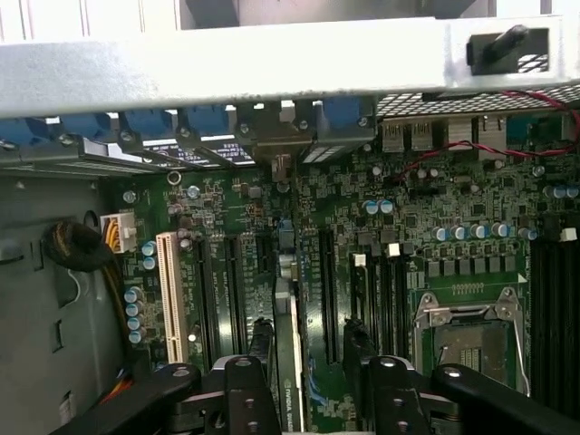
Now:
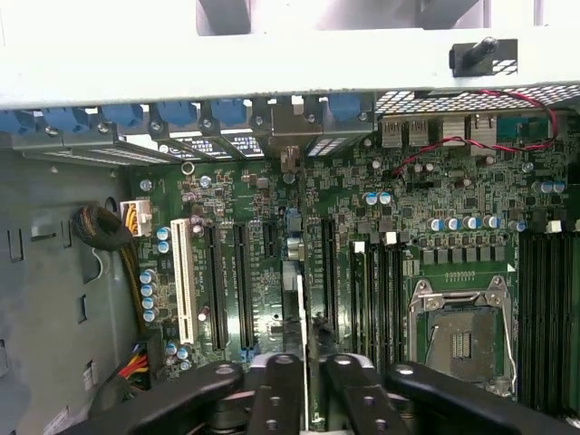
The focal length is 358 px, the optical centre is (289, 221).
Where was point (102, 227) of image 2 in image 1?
[79, 245]
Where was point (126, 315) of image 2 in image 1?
[110, 338]
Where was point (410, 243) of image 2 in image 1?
[415, 254]
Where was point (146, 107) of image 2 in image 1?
[115, 114]
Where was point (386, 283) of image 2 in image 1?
[389, 297]
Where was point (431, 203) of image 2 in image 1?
[436, 211]
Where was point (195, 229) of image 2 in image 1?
[183, 244]
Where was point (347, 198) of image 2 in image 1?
[346, 206]
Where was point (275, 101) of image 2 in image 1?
[262, 105]
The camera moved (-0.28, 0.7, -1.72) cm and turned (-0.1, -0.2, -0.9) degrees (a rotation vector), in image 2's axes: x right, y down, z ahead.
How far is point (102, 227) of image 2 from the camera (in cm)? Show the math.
Match in image 1: (79, 245)
Lens distortion: small
Corrected for the turn = (79, 245) rotated by (0.1, 0.2, 0.9) degrees = (80, 241)
Parallax in x = 80 - 102 = -22 px
Pixels from centre = 80 - 289 = -209 px
Depth = (focal length * move right - pixels from centre * move ahead) / parallax = (358 * (-0.28) - (-209) * (-1.72)) / (-22) = (-100.24 - 359.48) / (-22) = -459.72 / (-22) = 20.9 cm
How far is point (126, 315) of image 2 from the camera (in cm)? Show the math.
Match in image 1: (110, 338)
Lens distortion: small
Corrected for the turn = (110, 338) rotated by (0.1, 0.2, 0.9) degrees = (110, 334)
Parallax in y = 334 - 315 = 19 px
Pixels from centre = 334 - 221 = 113 px
Depth = (focal length * move down - pixels from centre * move ahead) / parallax = (358 * 0.7 - 113 * (-1.72)) / 19 = (250.6 - (-194.36)) / 19 = 444.96 / 19 = 23.4 cm
